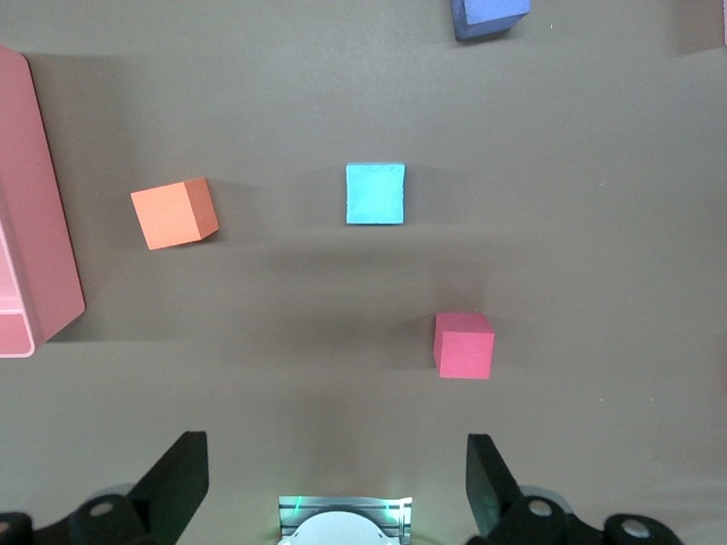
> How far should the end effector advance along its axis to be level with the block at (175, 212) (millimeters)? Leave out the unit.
302
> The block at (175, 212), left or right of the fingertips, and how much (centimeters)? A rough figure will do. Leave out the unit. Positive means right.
-19
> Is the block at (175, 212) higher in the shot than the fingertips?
yes
